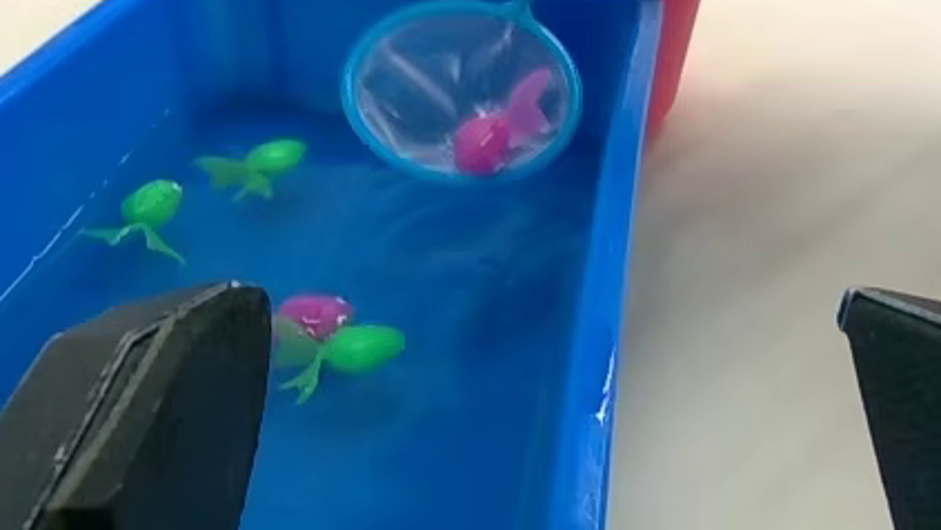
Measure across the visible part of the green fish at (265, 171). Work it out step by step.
Real size ~ 3.1 cm
Endpoints: (212, 183), (297, 164)
Apparent size = sqrt((297 - 212)**2 + (183 - 164)**2) = 87 px
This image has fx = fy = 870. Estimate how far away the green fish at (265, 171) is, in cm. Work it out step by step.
Depth = focal length * real size / apparent size = 870 * 3.1 / 87 = 31.0 cm
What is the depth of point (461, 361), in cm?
24.7
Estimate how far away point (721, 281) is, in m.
0.307
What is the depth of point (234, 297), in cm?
8.6
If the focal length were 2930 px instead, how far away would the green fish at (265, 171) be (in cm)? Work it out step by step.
Depth = focal length * real size / apparent size = 2930 * 3.1 / 87 = 104.4 cm
